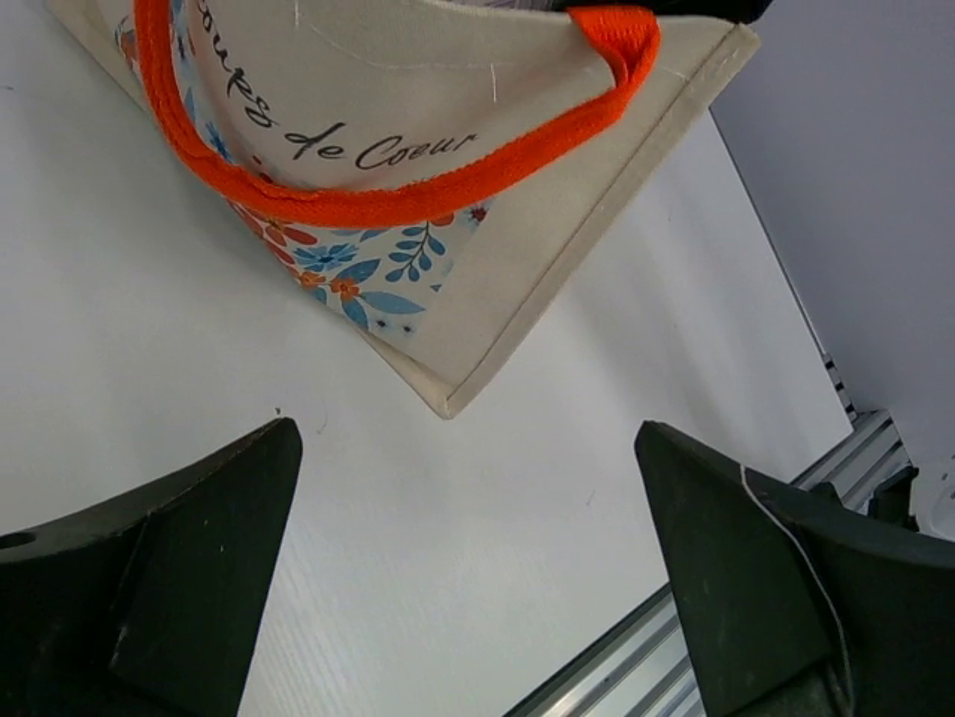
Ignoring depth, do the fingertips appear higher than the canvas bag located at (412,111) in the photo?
No.

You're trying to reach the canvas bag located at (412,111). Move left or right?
The answer is left.

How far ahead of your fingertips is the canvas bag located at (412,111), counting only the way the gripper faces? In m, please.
Approximately 0.109 meters.

